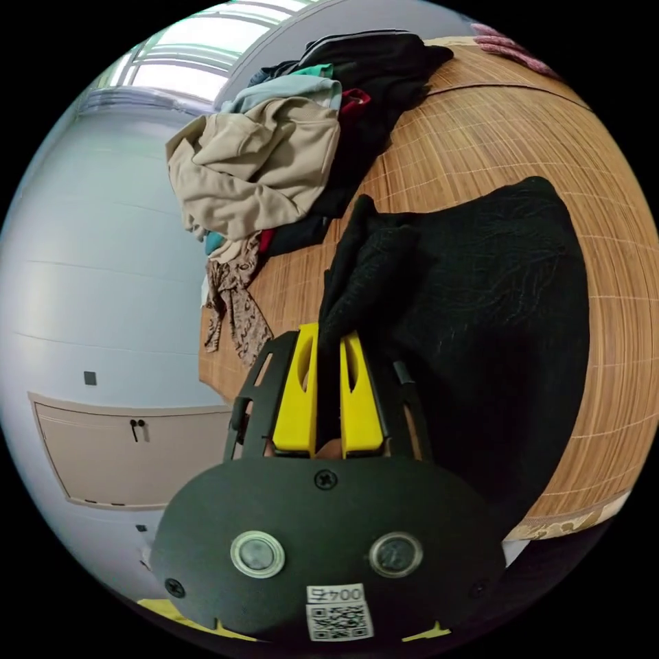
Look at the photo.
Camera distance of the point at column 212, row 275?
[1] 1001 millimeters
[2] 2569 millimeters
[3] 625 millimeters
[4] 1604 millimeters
[3] 625 millimeters
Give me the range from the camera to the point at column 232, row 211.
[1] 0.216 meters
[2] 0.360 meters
[2] 0.360 meters
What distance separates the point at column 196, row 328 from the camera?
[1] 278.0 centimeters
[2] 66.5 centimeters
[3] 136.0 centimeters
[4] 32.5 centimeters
[3] 136.0 centimeters
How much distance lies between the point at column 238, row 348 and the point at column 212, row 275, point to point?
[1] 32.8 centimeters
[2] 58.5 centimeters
[1] 32.8 centimeters
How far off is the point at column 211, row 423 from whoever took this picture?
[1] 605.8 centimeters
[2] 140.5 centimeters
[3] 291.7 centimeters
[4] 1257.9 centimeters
[2] 140.5 centimeters
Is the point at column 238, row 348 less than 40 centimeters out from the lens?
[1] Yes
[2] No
[2] No
